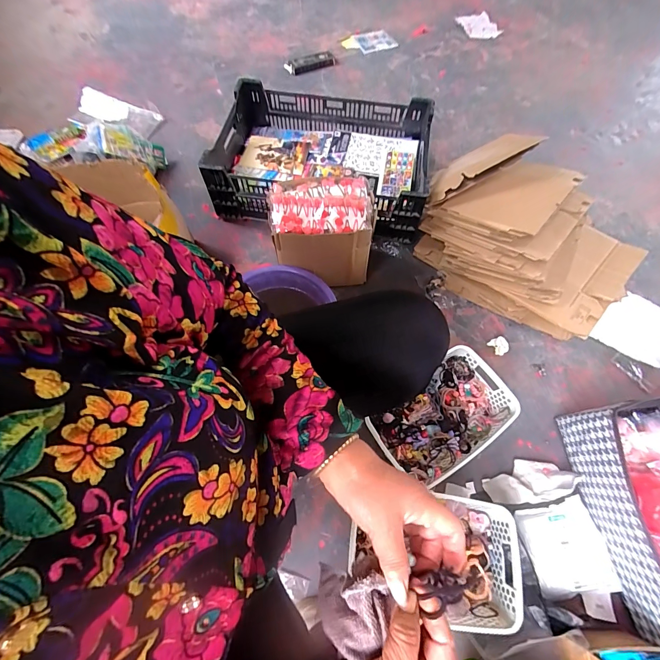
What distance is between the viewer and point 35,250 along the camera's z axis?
0.481ft

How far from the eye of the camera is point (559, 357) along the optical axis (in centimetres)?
86.7

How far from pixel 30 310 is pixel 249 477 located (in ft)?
0.60

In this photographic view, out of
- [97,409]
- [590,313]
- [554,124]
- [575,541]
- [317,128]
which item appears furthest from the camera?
[554,124]

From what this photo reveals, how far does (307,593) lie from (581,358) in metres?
0.84

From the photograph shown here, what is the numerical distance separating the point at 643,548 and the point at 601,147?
130.6 centimetres

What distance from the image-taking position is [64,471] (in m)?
0.16

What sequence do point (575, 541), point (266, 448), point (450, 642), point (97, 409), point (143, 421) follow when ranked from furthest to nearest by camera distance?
1. point (575, 541)
2. point (266, 448)
3. point (450, 642)
4. point (143, 421)
5. point (97, 409)

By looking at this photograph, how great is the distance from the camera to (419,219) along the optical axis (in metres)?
0.93

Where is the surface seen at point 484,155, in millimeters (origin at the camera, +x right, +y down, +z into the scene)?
(396, -448, 875)

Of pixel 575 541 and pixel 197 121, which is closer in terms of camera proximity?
pixel 575 541

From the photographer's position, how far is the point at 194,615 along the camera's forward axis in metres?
0.20

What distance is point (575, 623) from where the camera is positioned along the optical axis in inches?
23.28

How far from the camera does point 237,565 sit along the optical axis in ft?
0.78

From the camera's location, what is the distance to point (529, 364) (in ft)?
2.84

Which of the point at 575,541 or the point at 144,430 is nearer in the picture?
the point at 144,430

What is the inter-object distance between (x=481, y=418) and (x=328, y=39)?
1528mm

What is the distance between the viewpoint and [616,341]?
0.89 metres

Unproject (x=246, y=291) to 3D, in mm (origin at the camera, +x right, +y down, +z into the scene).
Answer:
(-83, -39, 343)

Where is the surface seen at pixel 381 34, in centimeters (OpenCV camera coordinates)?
(21.8, -124.0, 143.4)

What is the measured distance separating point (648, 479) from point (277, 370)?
0.74m

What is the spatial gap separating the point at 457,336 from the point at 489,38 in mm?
1440
